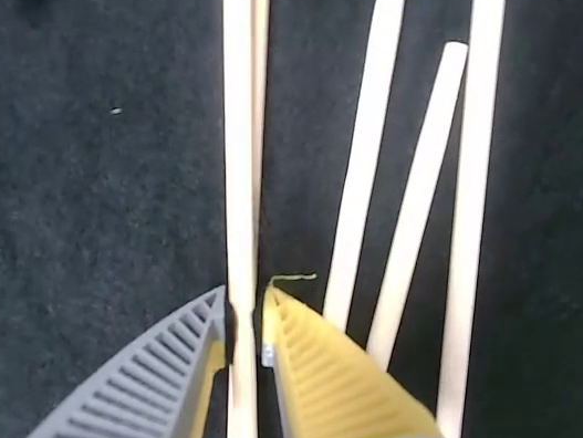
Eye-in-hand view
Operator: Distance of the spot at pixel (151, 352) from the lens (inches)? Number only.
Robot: 4.0
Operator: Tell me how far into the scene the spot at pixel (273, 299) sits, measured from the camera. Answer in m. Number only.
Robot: 0.126
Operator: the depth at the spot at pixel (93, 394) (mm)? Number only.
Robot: 89
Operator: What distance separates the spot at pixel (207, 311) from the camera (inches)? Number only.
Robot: 4.7
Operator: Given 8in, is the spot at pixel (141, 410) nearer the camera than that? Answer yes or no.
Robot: Yes
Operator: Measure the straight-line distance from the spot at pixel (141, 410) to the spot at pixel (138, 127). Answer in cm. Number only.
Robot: 7.9
